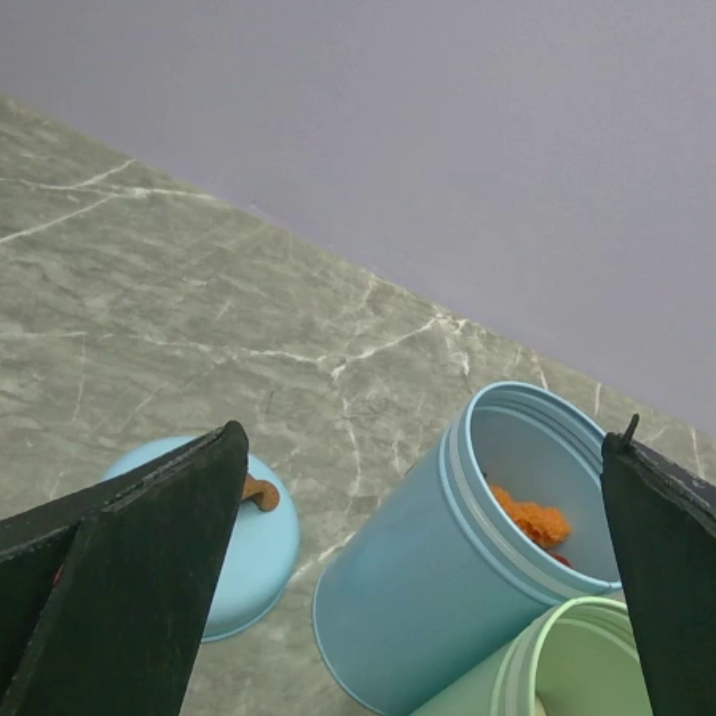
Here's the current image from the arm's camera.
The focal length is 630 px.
(1) how far ahead along the gripper direction is the blue lid
Give it in m.
Solution: approximately 0.048 metres
(2) From the wrist camera, does the blue lid show up left or right of the gripper?
Solution: left
(3) How far is the blue tub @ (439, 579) from my fingertips (m)?
Solution: approximately 0.135 metres
